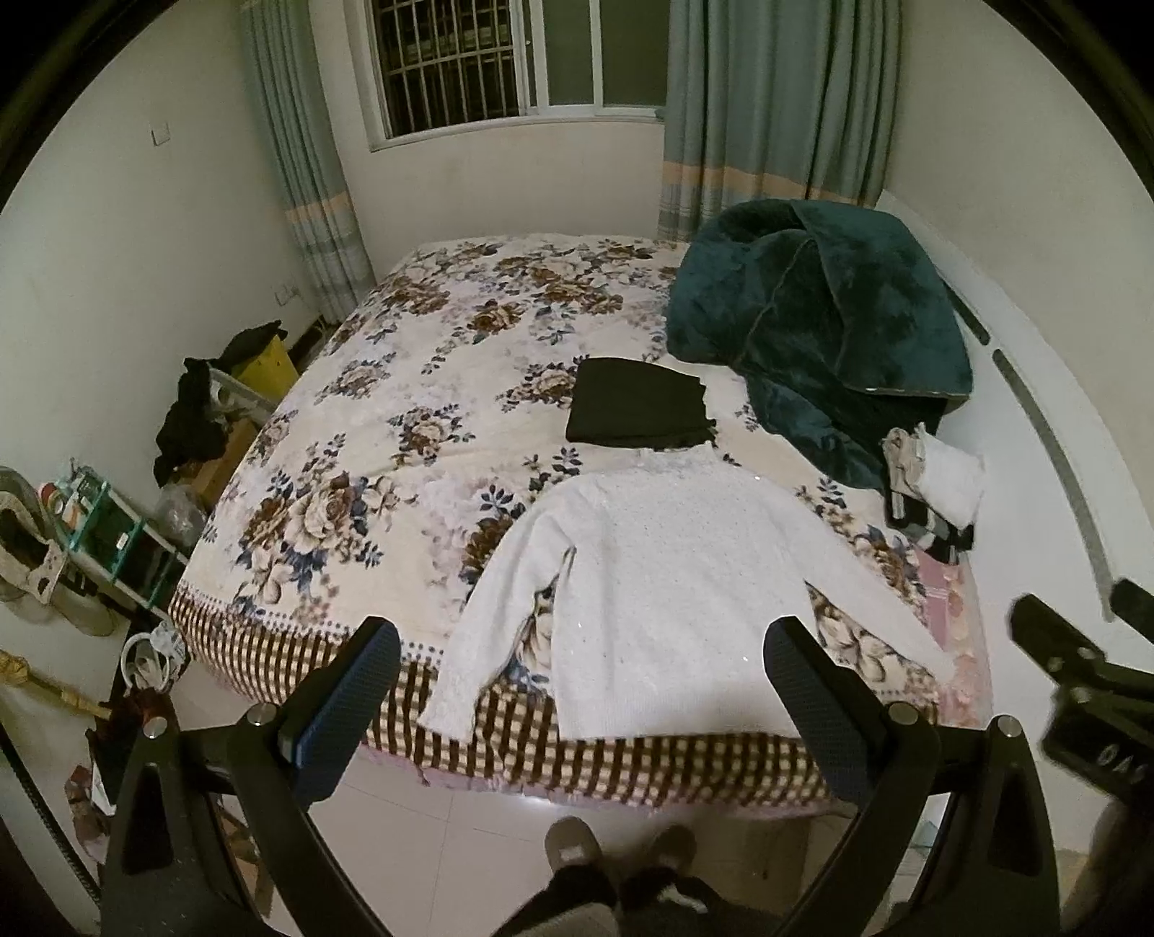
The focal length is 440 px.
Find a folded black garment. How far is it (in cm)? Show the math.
Position in the image: (637, 409)
Opposite edges: (572, 398), (706, 413)
Size in pixels = sqrt((706 - 572)^2 + (413 - 398)^2) = 135 px
Actual size ≈ 28.6 cm
Depth = focal length * actual size / size in pixels = 440 * 28.6 / 135 = 93.2 cm
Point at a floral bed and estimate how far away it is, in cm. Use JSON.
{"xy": [402, 402], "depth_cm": 92.9}
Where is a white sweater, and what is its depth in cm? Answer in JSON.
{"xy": [670, 597], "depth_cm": 65.9}
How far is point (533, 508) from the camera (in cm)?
75.4
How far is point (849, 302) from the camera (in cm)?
81.8
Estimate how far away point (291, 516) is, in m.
0.73
